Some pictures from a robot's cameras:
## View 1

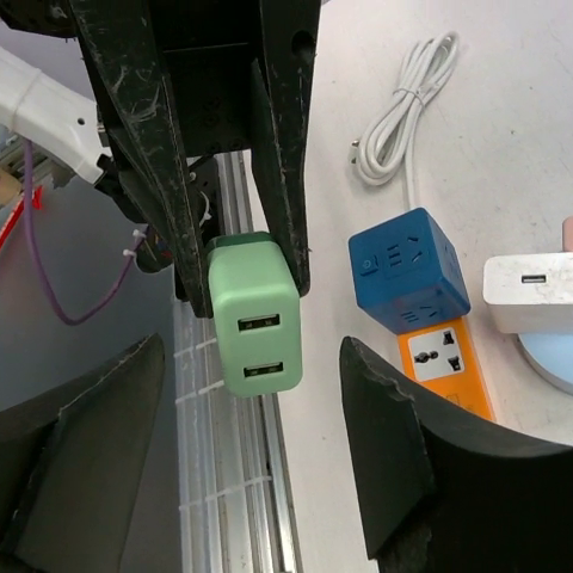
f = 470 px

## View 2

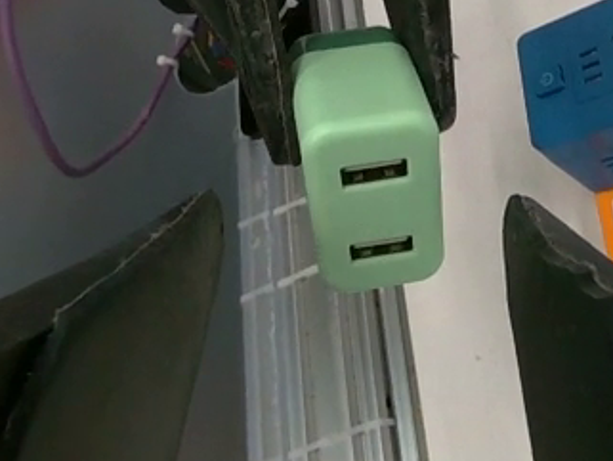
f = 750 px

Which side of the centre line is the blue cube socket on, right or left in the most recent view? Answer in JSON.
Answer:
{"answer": "right"}
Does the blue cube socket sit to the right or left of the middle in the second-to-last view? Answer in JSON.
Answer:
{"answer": "right"}
